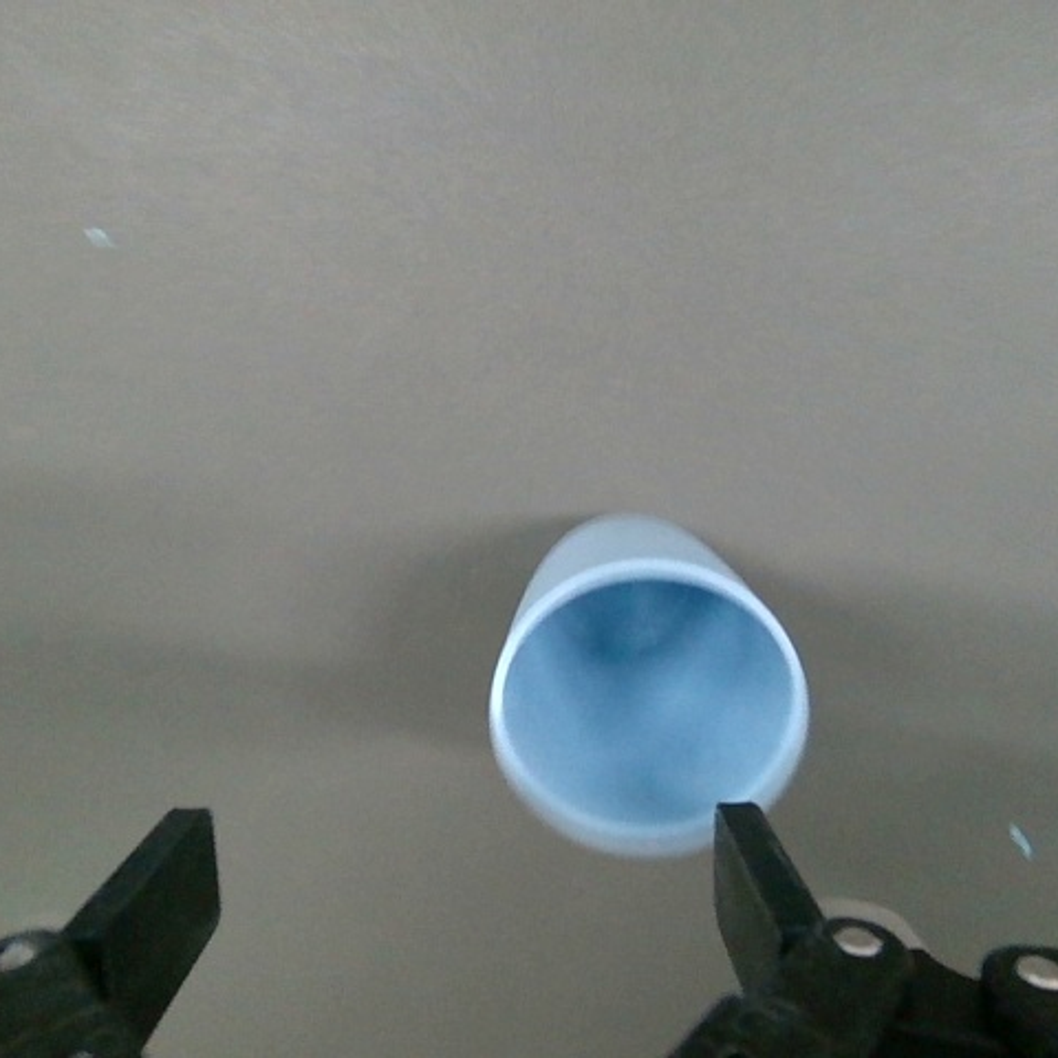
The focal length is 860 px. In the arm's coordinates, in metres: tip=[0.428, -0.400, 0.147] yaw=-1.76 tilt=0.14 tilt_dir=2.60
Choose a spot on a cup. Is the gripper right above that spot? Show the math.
Cup: pixel (631, 640)
Where the gripper would land: (491, 739)
Error right in the picture ≈ 0.043 m
Error up in the picture ≈ -0.008 m (measured in the arm's xy plane; from this camera angle, the point appears above the landing spot)
Picture right, in the arm's axes = (cos(yaw), sin(yaw)) = (cos(-1.76), sin(-1.76)) = (-0.188, -0.982)
Picture up, in the arm's axes = (-sin(yaw), cos(yaw)) = (0.982, -0.188)
Move = error right × picture right + error up × picture up = 0.043 × (-0.188, -0.982) + (-0.008) × (0.982, -0.188) = (-0.016, -0.041) m
New position = tip + move = (0.428, -0.400) + (-0.016, -0.041) = (0.412, -0.441) m
Length of the move = √((-0.016)² + (-0.041)²) = 0.044 m
Lined up (within 0.02 m)? 0.044 ≥ 0.02, so no
